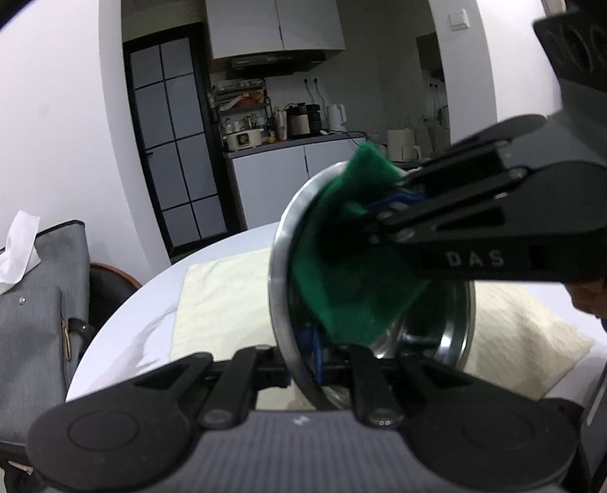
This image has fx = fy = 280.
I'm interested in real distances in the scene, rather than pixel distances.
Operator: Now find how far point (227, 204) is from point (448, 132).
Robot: 189 cm.
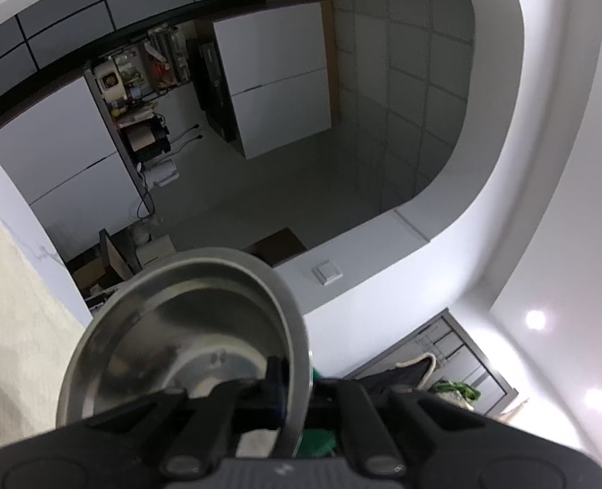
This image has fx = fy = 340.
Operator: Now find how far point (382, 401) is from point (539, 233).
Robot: 174 cm.
